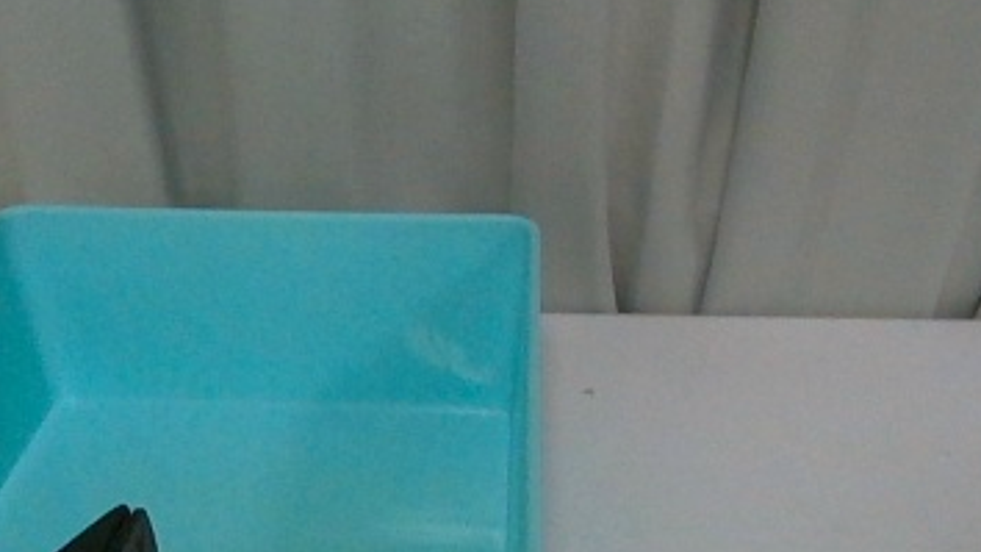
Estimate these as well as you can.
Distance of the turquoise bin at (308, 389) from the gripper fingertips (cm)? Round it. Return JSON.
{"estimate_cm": 42}
